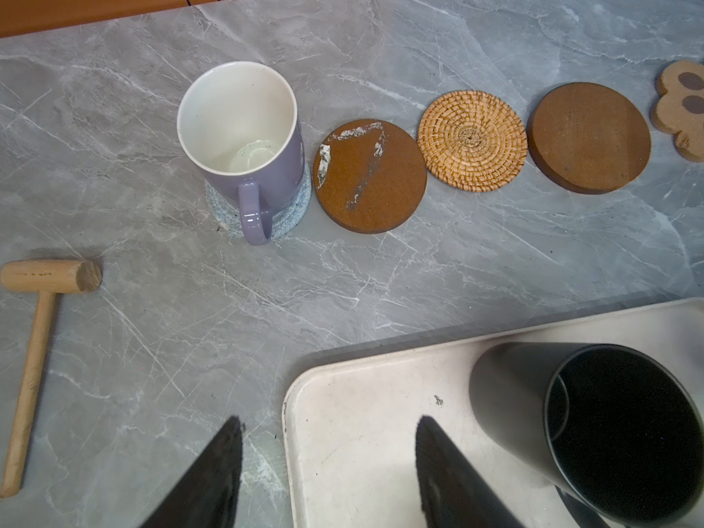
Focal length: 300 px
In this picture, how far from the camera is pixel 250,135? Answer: Around 28.2 centimeters.
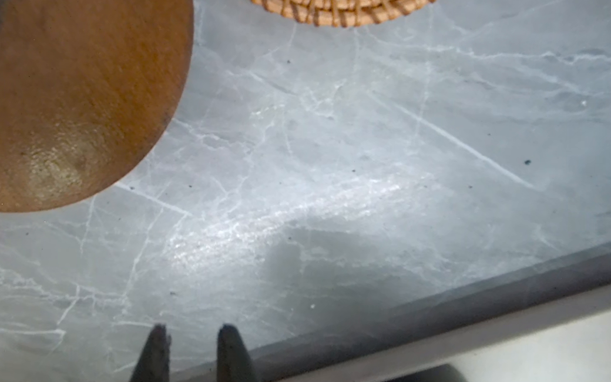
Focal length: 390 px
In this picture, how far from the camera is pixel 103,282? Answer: Around 14.1 centimeters.
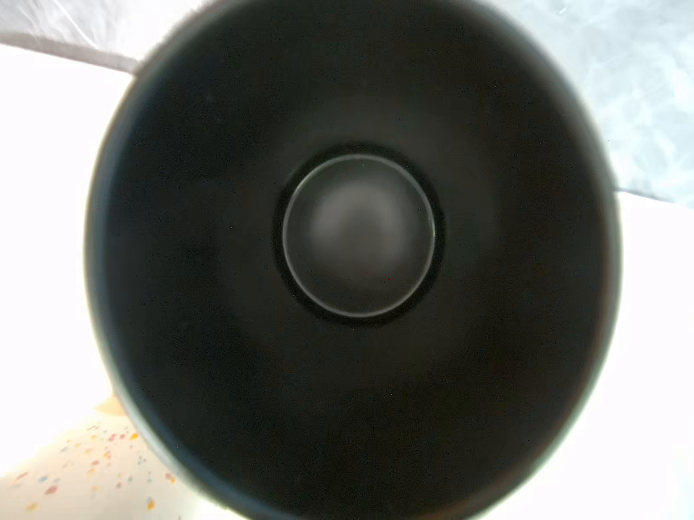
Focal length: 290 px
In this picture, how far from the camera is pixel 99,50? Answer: Around 14.4 centimeters.
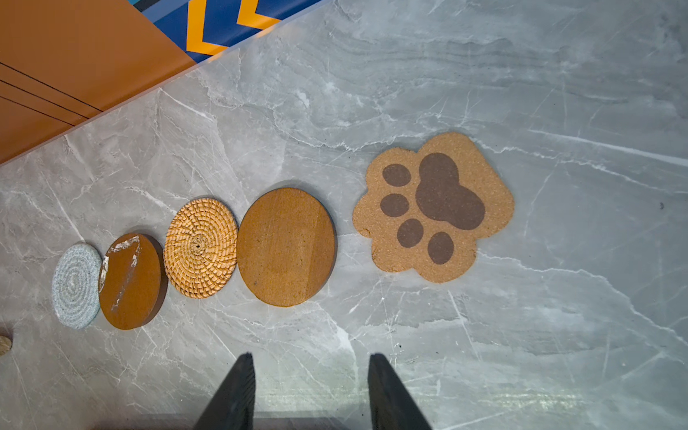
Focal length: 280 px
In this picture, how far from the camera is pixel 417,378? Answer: Around 23.6 centimeters.
